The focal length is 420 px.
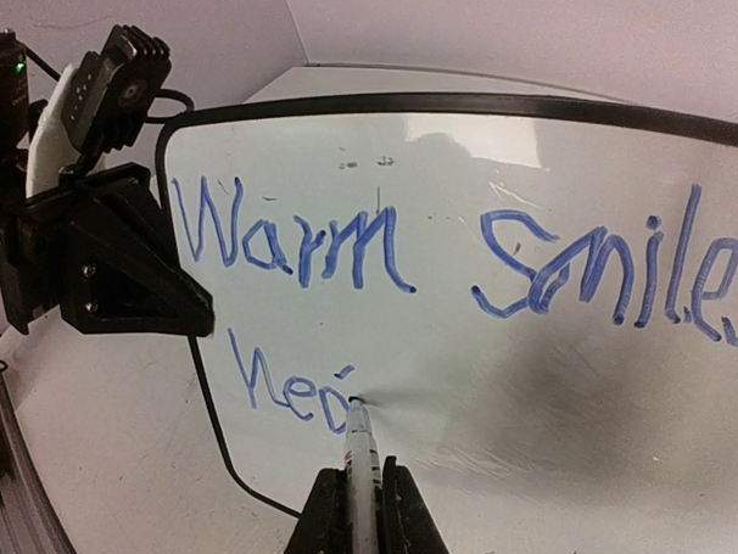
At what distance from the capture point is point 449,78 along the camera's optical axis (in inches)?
21.29

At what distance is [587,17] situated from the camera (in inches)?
15.89

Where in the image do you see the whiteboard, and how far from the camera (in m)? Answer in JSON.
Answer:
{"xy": [529, 408], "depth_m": 0.122}

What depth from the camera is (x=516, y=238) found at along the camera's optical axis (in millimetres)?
105

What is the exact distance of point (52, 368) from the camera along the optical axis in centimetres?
37.0

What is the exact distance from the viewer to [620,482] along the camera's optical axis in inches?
4.54

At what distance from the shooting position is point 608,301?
99 mm

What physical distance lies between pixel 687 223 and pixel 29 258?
0.774 ft

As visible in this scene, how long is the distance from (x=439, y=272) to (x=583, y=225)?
4.3cm

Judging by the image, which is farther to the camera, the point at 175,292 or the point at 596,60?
the point at 596,60

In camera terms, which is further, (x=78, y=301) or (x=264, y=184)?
(x=78, y=301)

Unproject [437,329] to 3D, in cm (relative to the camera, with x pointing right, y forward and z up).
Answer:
(2.1, 12.6, -1.6)

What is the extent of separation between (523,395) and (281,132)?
4.37 inches

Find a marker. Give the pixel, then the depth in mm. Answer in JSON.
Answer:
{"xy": [359, 445], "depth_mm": 106}

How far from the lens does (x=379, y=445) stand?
159 millimetres

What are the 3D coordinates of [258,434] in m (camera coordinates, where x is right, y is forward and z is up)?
(-0.054, 0.193, -0.078)

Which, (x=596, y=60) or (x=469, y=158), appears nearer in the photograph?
(x=469, y=158)

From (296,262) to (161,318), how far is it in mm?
80

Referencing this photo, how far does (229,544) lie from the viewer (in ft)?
0.740
